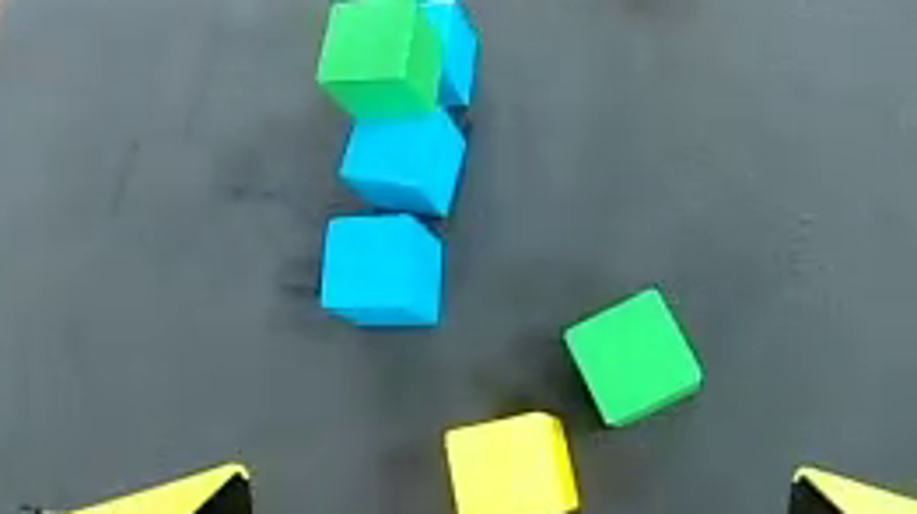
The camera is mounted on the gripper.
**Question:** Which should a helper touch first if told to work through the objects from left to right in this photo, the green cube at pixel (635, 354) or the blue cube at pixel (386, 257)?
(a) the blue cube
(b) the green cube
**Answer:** (a) the blue cube

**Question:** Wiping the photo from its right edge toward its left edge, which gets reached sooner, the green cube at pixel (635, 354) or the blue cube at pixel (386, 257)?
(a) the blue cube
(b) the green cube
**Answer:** (b) the green cube

